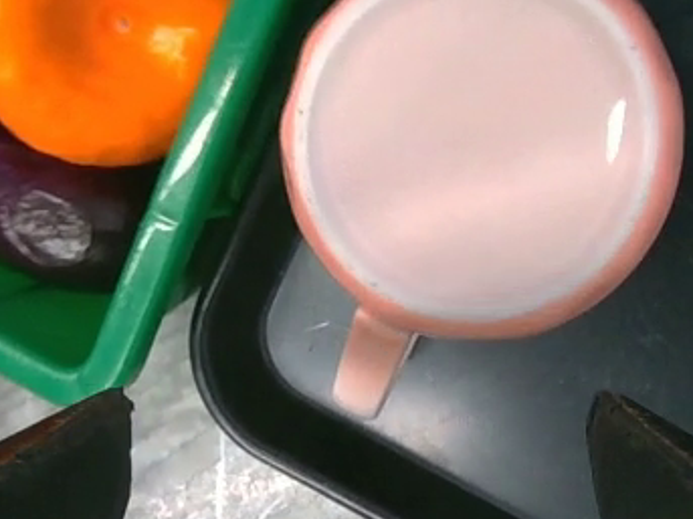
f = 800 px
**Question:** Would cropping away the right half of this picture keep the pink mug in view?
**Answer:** no

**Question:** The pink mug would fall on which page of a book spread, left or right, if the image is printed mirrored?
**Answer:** left

